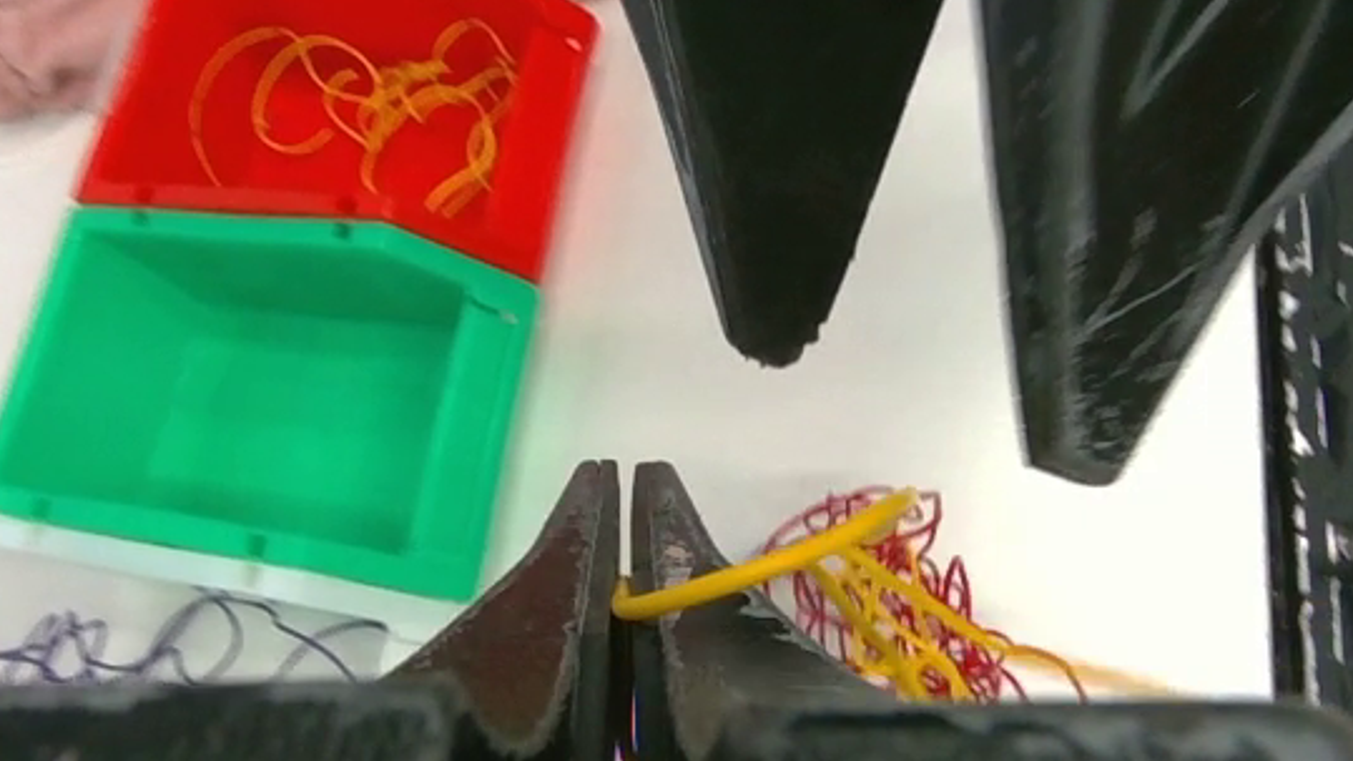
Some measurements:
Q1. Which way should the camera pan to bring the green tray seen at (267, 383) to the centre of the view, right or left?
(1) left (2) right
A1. (1)

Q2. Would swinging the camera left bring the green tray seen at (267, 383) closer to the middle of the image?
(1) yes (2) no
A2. (1)

